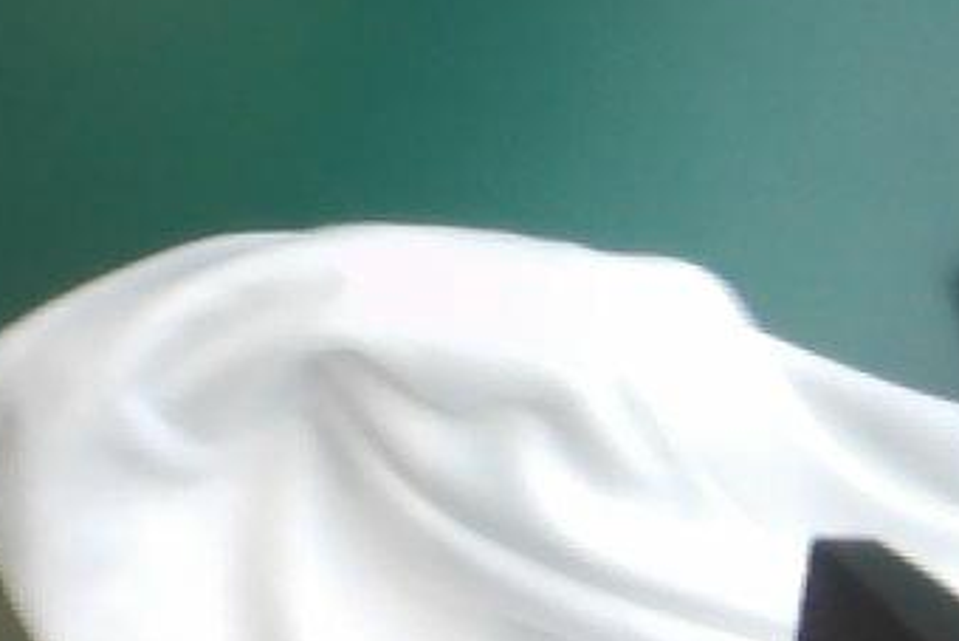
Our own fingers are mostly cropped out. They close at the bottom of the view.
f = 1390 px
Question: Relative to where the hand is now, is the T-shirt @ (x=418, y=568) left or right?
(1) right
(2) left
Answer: (1) right

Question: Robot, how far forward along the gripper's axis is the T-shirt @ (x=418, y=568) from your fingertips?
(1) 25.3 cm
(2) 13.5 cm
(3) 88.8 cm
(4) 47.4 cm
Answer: (2) 13.5 cm

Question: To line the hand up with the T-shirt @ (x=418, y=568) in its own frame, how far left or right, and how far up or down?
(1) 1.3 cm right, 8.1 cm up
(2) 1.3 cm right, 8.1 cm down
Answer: (2) 1.3 cm right, 8.1 cm down

